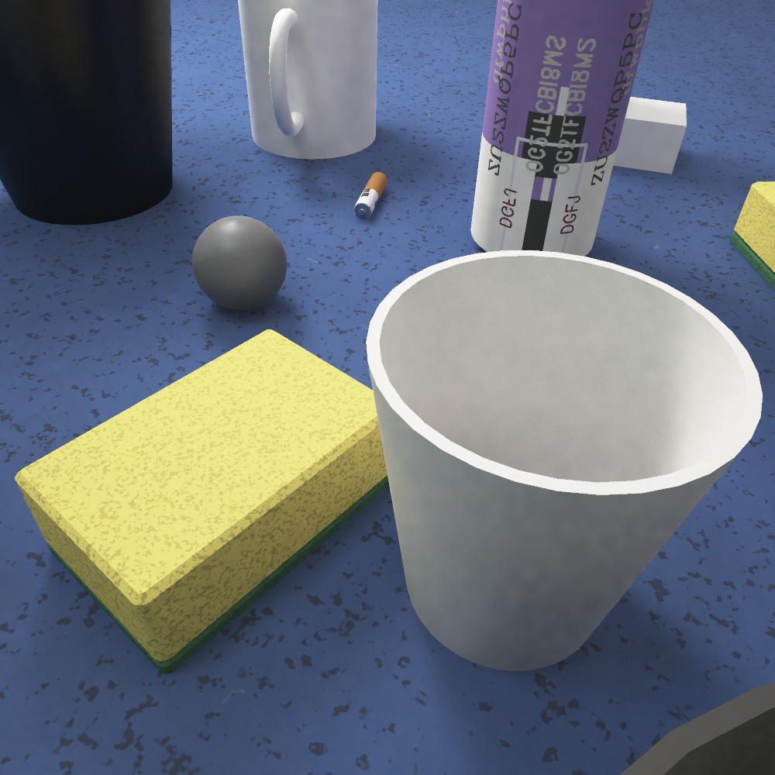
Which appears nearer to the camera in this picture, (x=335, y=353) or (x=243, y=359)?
(x=243, y=359)

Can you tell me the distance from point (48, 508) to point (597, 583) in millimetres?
144

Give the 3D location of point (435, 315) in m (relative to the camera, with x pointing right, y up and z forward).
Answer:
(0.013, 0.020, 0.186)

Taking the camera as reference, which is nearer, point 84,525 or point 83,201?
point 84,525

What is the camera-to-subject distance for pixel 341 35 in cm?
41.5

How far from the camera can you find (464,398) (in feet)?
0.682

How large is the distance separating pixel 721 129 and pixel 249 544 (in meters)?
0.505

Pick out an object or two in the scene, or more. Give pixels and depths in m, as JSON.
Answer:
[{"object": "sponge", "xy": [209, 491], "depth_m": 0.191}, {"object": "battery", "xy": [370, 195], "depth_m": 0.397}]

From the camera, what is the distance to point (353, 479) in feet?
0.719

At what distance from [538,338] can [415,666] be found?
101 millimetres

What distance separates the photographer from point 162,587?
0.169 metres

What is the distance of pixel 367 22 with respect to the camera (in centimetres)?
42.4

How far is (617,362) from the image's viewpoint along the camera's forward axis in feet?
0.630

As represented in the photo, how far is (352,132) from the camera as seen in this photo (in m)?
0.458

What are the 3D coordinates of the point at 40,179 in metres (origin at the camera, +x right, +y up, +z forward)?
(-0.183, 0.110, 0.360)

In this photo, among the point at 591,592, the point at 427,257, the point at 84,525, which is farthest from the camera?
the point at 427,257

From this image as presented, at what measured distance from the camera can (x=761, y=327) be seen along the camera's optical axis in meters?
0.325

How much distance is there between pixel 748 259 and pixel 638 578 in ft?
0.757
